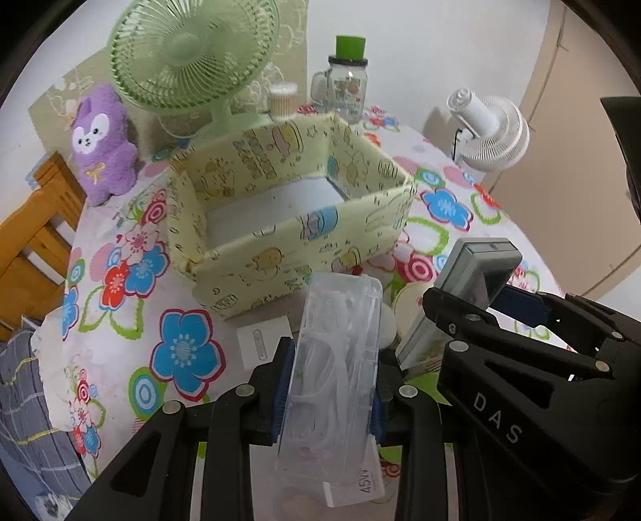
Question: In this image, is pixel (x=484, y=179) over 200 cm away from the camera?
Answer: No

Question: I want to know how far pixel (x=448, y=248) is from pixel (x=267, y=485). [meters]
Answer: Around 0.319 m.

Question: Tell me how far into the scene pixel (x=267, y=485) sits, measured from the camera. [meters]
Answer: Looks like 0.152 m.

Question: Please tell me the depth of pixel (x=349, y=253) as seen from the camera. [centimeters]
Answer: It's about 22.0 cm away.

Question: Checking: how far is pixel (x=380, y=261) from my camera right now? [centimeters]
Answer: Estimated at 26.1 cm.

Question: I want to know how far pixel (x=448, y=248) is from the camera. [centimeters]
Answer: Around 27.4 cm.

